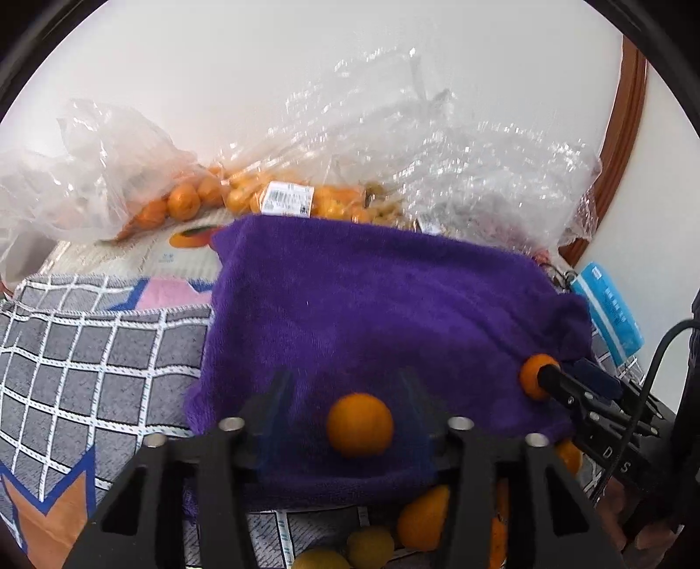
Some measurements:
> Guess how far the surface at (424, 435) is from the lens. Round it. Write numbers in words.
Eight centimetres
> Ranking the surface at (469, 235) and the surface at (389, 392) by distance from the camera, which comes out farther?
The surface at (469, 235)
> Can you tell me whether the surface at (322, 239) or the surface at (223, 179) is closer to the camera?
The surface at (322, 239)
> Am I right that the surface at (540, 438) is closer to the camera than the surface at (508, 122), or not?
Yes
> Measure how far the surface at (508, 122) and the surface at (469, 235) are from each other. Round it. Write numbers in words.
Twenty-four centimetres
